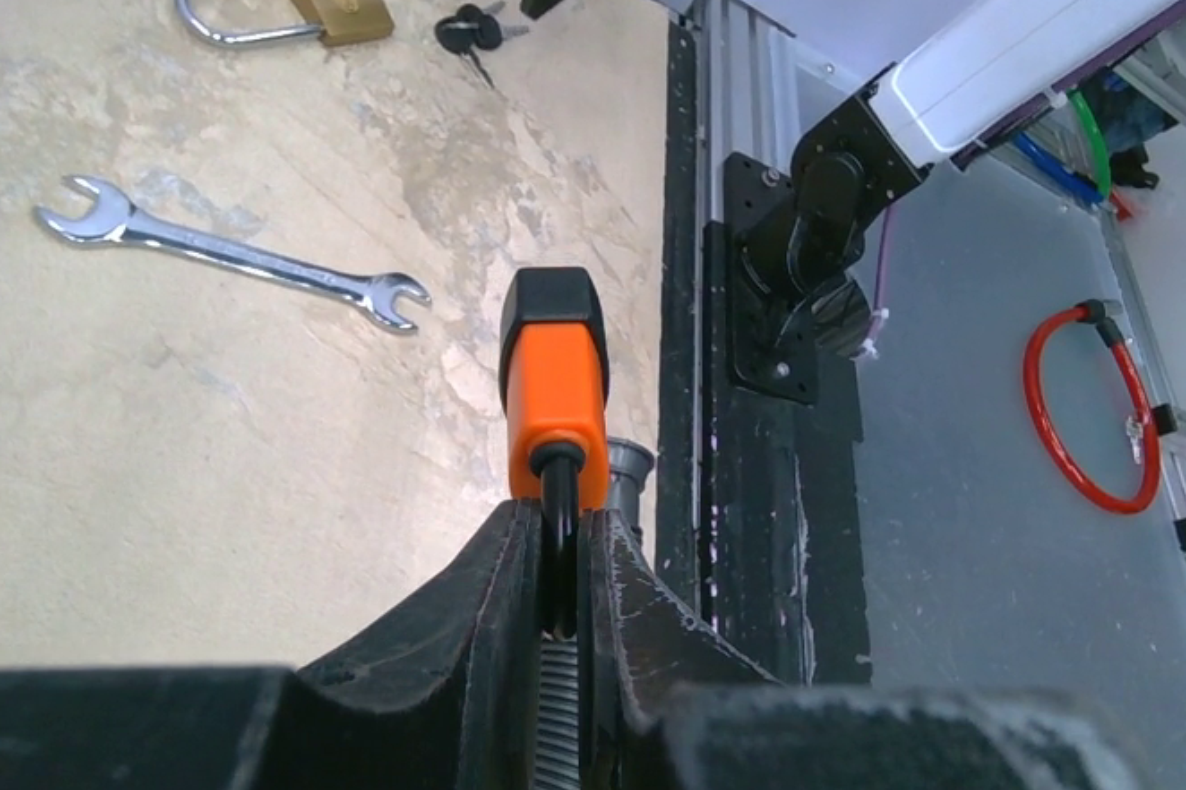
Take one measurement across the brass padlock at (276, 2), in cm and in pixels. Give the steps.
True size ≈ 11.2 cm
Edge pixels: (176, 2), (382, 2)
Size in the image = 382 − 176 = 206 px
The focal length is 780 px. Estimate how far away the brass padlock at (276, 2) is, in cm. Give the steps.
Depth = focal length × true size / size in the image = 780 × 11.2 / 206 = 42.4 cm
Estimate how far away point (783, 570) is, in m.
0.455
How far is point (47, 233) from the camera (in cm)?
33.2
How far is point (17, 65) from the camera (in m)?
0.355
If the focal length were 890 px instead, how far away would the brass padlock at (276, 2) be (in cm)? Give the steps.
Depth = focal length × true size / size in the image = 890 × 11.2 / 206 = 48.4 cm
